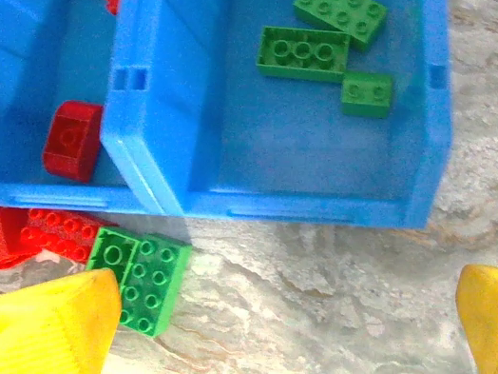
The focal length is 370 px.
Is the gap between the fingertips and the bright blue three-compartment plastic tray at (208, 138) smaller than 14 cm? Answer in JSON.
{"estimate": false}
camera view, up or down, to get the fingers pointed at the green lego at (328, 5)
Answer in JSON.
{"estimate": "up"}
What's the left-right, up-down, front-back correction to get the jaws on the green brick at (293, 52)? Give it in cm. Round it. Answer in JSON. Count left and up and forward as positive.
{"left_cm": -1, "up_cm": 2, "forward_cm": 21}
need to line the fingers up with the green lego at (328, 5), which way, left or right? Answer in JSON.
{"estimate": "right"}
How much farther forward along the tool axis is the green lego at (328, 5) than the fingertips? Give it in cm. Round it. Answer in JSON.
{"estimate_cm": 22}
